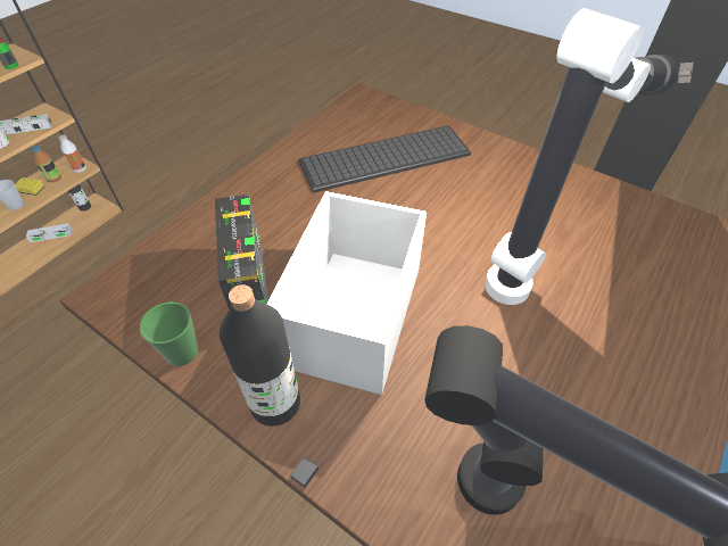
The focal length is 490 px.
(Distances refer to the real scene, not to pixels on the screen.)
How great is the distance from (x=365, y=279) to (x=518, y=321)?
0.317 metres

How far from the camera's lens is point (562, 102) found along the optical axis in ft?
2.244

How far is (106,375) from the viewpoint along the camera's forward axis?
75.04 inches

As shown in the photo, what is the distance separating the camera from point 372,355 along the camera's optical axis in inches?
30.19

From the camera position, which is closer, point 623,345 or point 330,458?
point 330,458

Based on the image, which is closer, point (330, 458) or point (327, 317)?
point (330, 458)

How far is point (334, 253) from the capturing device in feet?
3.502

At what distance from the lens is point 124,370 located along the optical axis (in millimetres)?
1922

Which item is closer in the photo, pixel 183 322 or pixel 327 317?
pixel 183 322

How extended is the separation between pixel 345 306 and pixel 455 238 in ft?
1.019

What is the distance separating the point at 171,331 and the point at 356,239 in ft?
1.314

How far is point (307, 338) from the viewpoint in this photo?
78.6cm

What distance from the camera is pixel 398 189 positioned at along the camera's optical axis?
121.1 cm

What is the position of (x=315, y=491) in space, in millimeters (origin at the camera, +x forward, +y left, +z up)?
(759, 75, -340)

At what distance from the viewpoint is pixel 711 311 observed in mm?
977

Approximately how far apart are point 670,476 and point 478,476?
0.930ft

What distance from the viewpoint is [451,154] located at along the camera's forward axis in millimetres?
1279

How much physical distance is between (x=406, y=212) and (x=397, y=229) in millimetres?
52

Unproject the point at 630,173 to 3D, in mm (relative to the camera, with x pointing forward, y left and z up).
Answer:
(2090, -1140, 425)

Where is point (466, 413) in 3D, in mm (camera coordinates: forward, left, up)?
(526, -111, -151)

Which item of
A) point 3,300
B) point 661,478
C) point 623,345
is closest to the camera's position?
point 661,478

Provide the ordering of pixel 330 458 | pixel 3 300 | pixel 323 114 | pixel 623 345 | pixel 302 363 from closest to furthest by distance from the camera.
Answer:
1. pixel 330 458
2. pixel 302 363
3. pixel 623 345
4. pixel 323 114
5. pixel 3 300

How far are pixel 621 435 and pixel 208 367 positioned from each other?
67.4 cm
